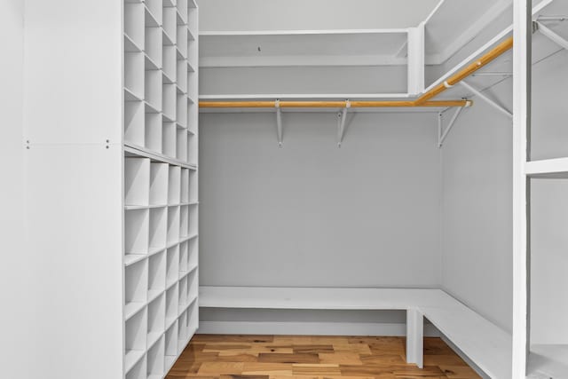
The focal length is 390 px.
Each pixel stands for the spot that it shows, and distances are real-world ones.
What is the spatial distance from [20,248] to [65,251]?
0.44 feet

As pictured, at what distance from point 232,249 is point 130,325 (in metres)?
1.39

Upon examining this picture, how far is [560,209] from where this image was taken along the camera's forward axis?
5.01ft

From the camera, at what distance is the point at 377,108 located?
280 centimetres

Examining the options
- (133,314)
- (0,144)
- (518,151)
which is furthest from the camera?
(133,314)

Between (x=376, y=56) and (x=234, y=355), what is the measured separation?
225 centimetres

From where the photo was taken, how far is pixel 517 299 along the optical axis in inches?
36.4

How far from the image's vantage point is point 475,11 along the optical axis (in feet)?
7.14

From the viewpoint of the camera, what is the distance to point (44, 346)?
4.14 ft

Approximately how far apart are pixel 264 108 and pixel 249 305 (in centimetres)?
134

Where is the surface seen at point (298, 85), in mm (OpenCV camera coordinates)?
(107, -757, 2877)

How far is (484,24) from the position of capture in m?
2.21

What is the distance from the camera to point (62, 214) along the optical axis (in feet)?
4.14

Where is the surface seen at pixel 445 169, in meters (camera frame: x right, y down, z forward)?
(1.14, -0.14, 2.79)

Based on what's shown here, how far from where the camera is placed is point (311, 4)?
2869mm

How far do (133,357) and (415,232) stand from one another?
82.2 inches

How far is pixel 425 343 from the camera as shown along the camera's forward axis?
274cm

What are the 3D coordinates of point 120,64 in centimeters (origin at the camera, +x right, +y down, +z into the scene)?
(-52, -40, 126)

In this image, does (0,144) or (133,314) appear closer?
(0,144)

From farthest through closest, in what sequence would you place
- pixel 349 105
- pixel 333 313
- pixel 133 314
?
1. pixel 333 313
2. pixel 349 105
3. pixel 133 314

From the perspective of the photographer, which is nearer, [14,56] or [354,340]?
[14,56]

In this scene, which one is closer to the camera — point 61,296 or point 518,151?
point 518,151

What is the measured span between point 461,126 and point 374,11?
105 centimetres
